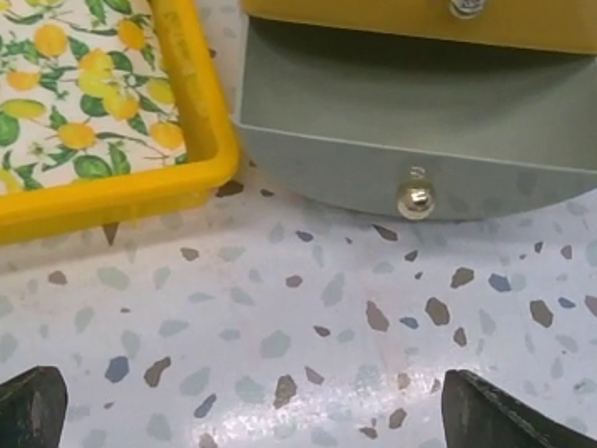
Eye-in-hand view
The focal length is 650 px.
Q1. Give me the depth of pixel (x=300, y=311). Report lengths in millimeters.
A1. about 395 mm

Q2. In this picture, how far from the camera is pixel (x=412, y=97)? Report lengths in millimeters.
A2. about 451 mm

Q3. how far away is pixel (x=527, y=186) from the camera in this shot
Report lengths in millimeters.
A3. about 372 mm

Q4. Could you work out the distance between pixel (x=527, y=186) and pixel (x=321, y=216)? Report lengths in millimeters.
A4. about 127 mm

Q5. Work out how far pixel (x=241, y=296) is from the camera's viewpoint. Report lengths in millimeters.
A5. about 392 mm

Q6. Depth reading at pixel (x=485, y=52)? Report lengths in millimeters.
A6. about 452 mm

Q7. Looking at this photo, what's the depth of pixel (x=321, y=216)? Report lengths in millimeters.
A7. about 426 mm

